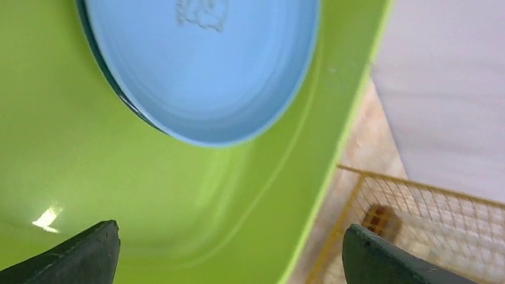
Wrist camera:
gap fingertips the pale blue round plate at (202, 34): 17.7 centimeters.
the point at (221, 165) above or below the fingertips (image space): Above.
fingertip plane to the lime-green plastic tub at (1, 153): 7.1 centimeters.
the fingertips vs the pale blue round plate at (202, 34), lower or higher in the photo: Lower.
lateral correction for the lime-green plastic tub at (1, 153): Left.
